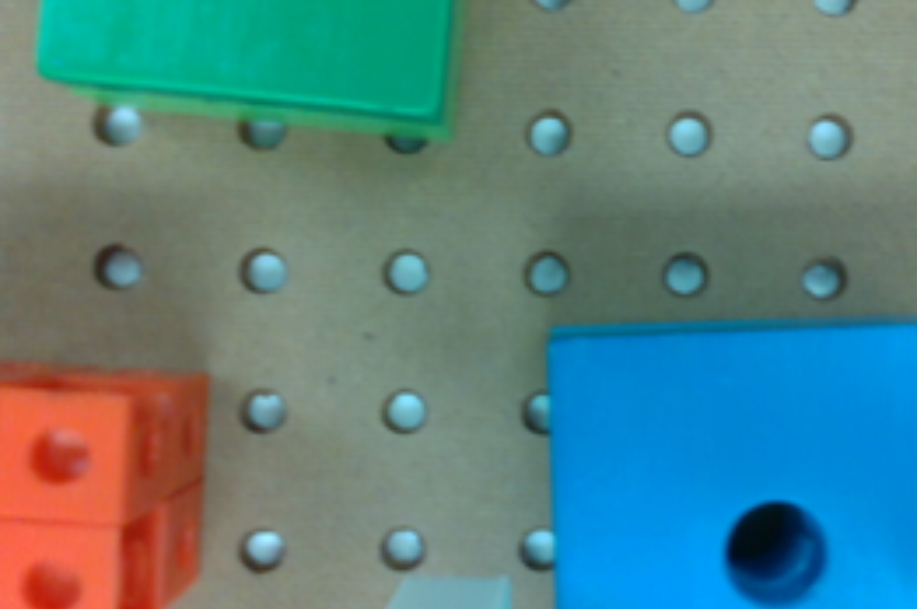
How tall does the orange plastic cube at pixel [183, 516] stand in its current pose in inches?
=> 0.7 in
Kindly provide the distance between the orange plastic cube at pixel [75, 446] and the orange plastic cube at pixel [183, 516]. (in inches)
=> 1.2 in
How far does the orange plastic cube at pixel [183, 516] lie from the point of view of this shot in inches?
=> 7.3 in
